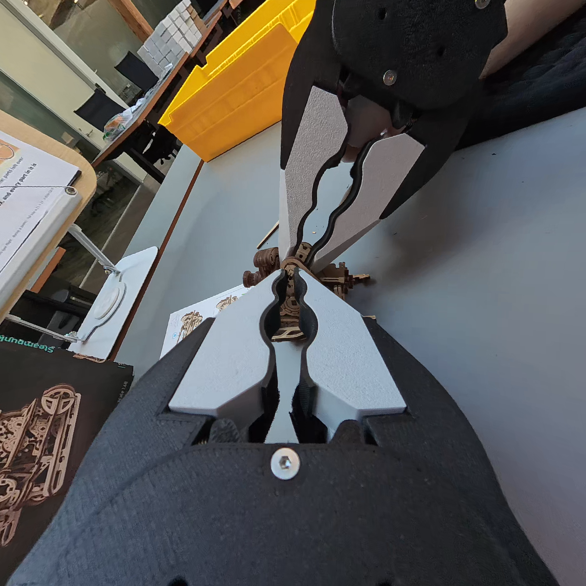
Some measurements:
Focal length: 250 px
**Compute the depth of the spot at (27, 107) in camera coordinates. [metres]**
3.269

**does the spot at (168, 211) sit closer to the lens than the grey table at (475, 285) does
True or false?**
False.

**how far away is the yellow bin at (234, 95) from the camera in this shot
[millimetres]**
391

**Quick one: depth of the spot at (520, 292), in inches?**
5.5

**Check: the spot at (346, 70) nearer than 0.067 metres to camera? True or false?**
False.

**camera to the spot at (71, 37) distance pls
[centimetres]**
374.8

